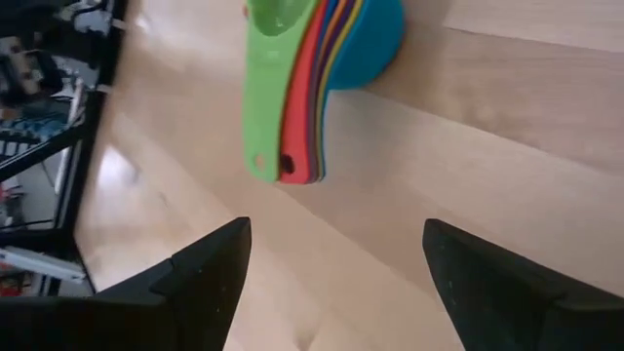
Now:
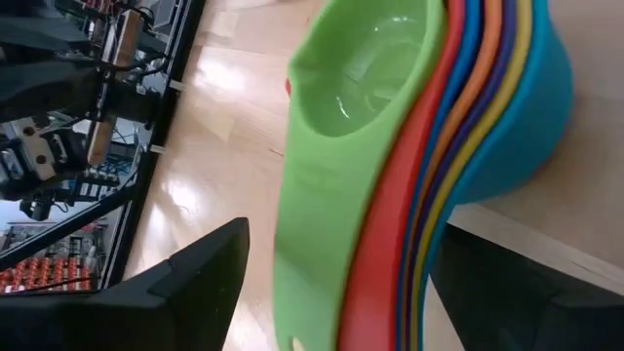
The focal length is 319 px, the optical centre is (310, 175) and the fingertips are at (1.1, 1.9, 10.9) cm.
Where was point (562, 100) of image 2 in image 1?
[395, 10]
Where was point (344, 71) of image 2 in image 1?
[281, 1]
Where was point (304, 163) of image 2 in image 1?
[259, 53]
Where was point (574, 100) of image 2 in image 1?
[405, 22]
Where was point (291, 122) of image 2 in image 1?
[249, 33]
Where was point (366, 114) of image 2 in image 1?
[291, 20]
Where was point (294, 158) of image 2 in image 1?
[253, 52]
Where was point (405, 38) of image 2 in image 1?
out of view
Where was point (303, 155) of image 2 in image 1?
[258, 48]
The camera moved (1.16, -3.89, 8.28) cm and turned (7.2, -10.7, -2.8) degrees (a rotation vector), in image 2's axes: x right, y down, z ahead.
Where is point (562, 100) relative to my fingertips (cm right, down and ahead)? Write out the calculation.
Same point in image 1: (395, 10)
Lens distortion: small
With the camera's turn undone = (395, 10) rotated by (-7.2, 10.7, 2.8) degrees = (463, 54)
Shift in x = 463 − 562 = -99 px
Pixels from centre = 463 − 310 = 153 px
Depth = (focal length × move right − pixels from centre × move ahead) / shift = (319 × 1.16 − 153 × 8.28) / (-99) = (370.04 − 1266.84) / (-99) = -896.8 / (-99) = 9.1 cm
Right of the camera = (x − centre x) × depth / focal length = (562 − 310) × 9.1 / 319 = 7.2 cm
Down from the camera = (y − centre y) × depth / focal length = (100 − 175) × 9.1 / 319 = -2.1 cm
From the fingertips = (right, down, depth) − fingertips = (7.2, -2.1, 9.1) − (1.1, 1.9, 10.9) = (6.1, -4.0, -1.8) cm
If I closed now, would that point be between the fingertips? no
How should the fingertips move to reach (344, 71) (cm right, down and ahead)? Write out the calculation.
Same point in image 1: (281, 1)
Lens distortion: small, but there's too little parallax to triangulate reliably
Estimated depth ≈ 10.6 cm
Right of the camera = (x − centre x) × depth / focal length = (344 − 310) × 10.6 / 319 = 1.1 cm
Down from the camera = (y − centre y) × depth / focal length = (71 − 175) × 10.6 / 319 = -3.5 cm
From the fingertips = (right, down, depth) − fingertips = (1.1, -3.5, 10.6) − (1.1, 1.9, 10.9) = (0.0, -5.4, -0.3) cm
If I closed now, would that point be between the fingertips? no
